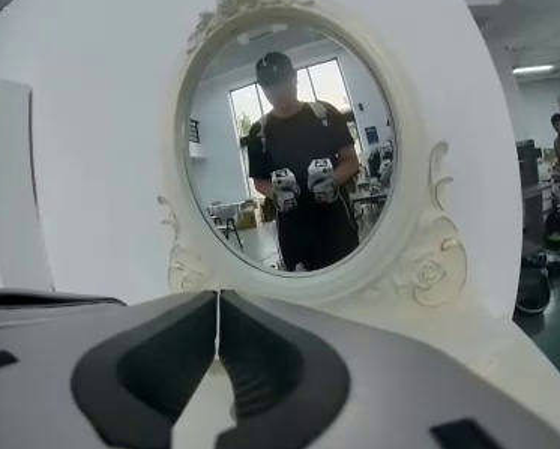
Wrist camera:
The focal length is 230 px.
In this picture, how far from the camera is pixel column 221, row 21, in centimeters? 36.3 cm
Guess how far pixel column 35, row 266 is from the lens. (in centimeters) 68.7 cm
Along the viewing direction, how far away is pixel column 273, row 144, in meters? 0.461 m
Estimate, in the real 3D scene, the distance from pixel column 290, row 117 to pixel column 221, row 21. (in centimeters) 27.3 cm
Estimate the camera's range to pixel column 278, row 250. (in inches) 19.9 in
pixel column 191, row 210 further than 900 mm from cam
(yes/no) No
